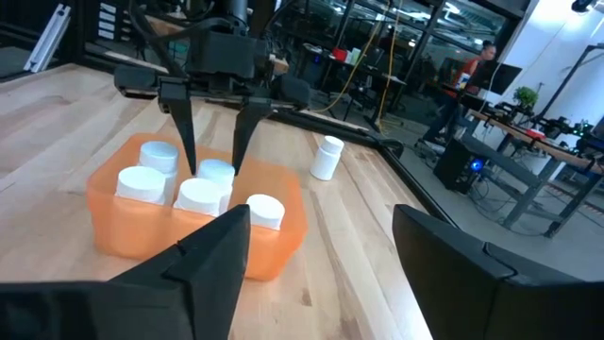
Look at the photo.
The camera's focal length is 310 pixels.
- State the up/down offset of the orange basket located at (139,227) from the gripper's pointing line in the gripper frame.
a. up 73 mm b. down 73 mm
- b. down 73 mm
- How far does the camera sit from the orange basket?
a. 244 mm b. 51 mm c. 111 mm d. 23 mm
- a. 244 mm
- Compared with the jaws, is the orange basket on the left or the right?
a. right b. left
- b. left
